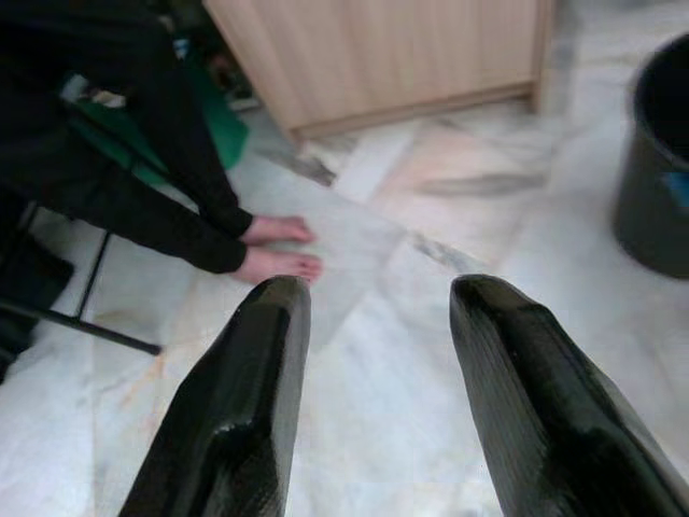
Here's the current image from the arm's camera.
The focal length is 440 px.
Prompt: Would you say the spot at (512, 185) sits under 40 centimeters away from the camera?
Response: no

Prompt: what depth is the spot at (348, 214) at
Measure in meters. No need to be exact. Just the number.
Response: 0.92

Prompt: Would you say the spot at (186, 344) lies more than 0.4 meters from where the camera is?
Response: yes

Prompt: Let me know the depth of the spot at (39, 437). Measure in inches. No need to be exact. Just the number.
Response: 35

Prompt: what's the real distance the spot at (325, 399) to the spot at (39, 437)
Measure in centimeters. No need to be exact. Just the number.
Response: 62

